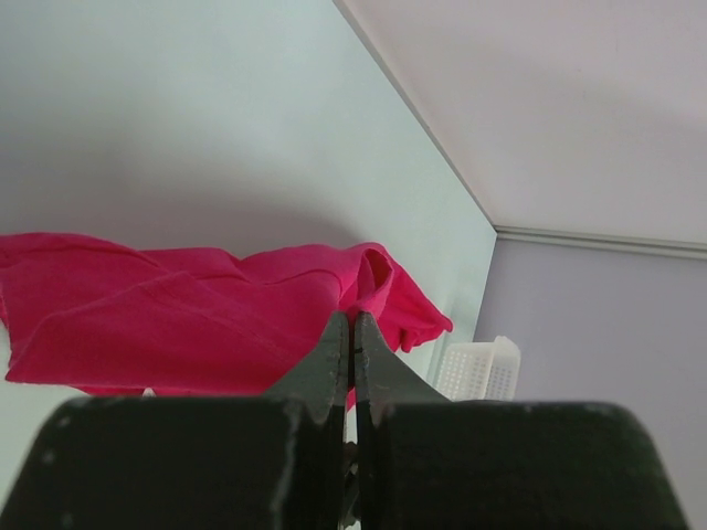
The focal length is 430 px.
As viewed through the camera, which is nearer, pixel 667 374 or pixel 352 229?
pixel 352 229

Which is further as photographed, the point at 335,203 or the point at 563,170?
the point at 563,170

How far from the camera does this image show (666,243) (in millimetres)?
912

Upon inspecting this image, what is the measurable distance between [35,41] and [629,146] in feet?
2.28

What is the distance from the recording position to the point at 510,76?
545mm

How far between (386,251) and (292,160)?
0.744 feet

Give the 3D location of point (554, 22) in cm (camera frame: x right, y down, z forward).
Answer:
(20.7, -25.8, 44.9)

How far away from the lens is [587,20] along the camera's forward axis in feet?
1.43

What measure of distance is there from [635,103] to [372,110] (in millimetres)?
329

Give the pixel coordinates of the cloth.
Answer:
[199,320]

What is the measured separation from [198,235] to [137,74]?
128 mm

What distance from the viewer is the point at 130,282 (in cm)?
29.2

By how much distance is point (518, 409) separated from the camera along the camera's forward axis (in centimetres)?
3.4

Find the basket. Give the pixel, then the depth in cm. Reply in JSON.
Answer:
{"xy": [477, 370], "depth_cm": 82.2}

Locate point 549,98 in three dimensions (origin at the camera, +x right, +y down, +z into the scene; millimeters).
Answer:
(255, -225, 568)

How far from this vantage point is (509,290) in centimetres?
107.4

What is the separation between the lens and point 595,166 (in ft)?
2.28

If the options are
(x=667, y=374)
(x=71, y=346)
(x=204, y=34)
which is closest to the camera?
(x=71, y=346)

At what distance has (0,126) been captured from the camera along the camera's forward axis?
24.8 cm
